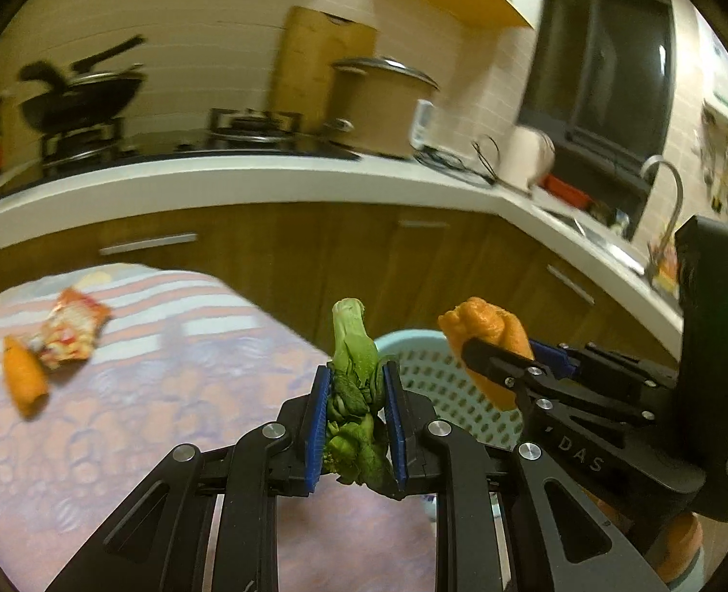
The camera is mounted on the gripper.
the spot at [244, 103] distance to camera	0.712 metres.
real distance the spot at [432, 254] to the spot at [176, 402]	0.607 metres.
real distance the spot at [349, 130] to the spot at [244, 103]	0.413 metres.
